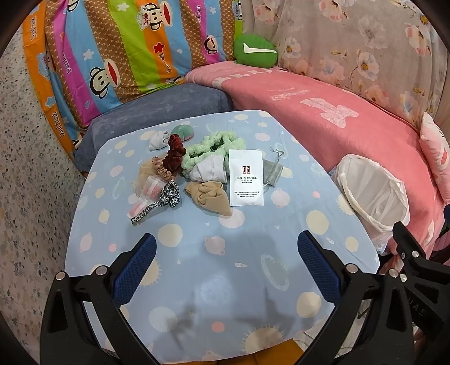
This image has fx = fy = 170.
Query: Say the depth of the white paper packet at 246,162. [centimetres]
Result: 34.2 cm
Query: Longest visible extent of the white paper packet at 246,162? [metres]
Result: 0.111 m
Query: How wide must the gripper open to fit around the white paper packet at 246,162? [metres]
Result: 0.066 m
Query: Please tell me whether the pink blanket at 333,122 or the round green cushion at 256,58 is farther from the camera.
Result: the round green cushion
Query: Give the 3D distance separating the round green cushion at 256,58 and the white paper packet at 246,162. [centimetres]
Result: 117.6 cm
